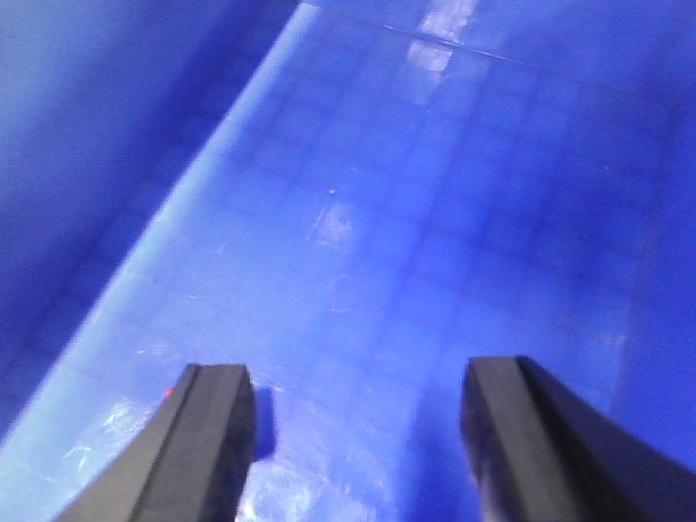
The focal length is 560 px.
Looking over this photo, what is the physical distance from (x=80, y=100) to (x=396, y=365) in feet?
0.719

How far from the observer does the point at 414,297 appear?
327 mm

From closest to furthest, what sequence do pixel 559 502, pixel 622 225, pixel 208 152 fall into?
pixel 559 502, pixel 622 225, pixel 208 152

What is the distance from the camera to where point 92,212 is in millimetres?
333

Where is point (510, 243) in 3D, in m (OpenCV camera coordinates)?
(0.099, -0.011, 0.344)

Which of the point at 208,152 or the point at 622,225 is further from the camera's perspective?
the point at 208,152

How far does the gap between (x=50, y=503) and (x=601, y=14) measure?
16.52 inches

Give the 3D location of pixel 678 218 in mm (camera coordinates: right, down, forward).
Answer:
(185, -24, 318)

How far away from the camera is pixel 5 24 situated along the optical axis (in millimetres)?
239

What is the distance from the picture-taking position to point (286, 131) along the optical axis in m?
0.386

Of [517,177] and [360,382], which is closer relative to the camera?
[360,382]

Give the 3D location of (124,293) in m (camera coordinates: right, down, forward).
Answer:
(-0.130, 0.019, 0.329)

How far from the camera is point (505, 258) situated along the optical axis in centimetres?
33.9

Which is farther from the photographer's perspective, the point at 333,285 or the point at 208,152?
the point at 208,152

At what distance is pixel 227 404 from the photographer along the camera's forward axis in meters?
0.101

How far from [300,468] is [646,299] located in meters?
0.209

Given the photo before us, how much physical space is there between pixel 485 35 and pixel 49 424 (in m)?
0.370

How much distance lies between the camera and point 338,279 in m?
0.333

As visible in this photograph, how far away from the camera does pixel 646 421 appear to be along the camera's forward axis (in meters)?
0.267

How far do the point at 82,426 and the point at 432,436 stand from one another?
0.180 meters

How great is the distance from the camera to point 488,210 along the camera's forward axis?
355 millimetres

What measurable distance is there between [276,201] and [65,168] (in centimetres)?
12.1

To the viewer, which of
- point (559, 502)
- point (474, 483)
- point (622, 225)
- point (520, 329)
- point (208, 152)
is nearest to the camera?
point (559, 502)
